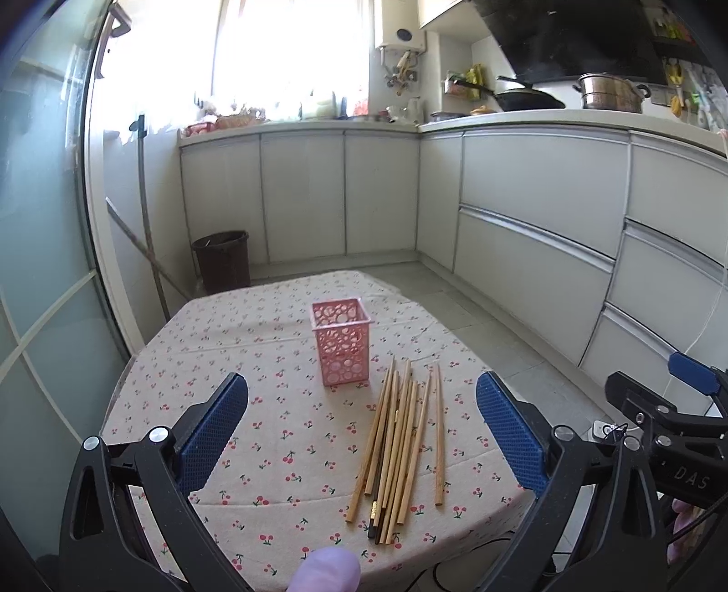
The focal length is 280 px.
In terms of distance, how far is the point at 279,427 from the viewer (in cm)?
31.5

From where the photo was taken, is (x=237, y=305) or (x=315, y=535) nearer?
(x=315, y=535)

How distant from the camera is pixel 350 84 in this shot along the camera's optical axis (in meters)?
1.548

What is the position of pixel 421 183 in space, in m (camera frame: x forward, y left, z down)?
(1.386, -0.305, -0.597)

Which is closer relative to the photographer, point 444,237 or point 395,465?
point 395,465

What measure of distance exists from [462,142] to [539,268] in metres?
0.617

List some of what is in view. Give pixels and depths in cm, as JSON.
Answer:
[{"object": "table", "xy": [191, 365], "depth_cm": 41.1}]

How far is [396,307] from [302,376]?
0.893ft

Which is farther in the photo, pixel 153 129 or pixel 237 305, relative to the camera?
pixel 153 129

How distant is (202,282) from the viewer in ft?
3.532

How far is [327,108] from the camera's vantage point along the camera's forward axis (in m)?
1.451

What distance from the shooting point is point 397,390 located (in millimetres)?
372

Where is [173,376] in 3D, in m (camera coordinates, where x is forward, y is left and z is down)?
(0.378, 0.319, 0.134)

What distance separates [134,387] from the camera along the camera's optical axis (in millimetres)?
338

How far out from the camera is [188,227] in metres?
1.155

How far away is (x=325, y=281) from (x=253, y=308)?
20.3cm

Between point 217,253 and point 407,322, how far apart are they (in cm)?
82.8

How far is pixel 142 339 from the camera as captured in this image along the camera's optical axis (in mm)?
493
